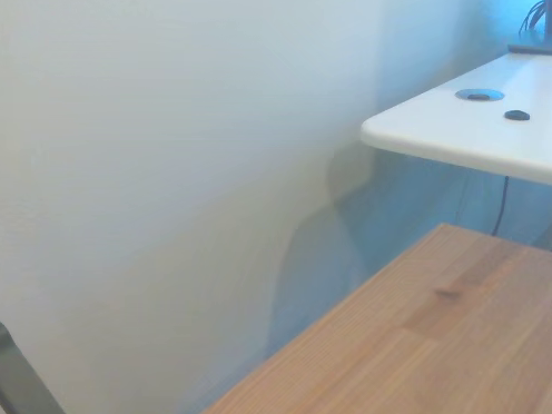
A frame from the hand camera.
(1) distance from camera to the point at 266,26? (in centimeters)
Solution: 82.4
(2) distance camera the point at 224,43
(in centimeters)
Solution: 77.5
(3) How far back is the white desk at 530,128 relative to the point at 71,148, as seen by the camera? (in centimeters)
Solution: 21.9
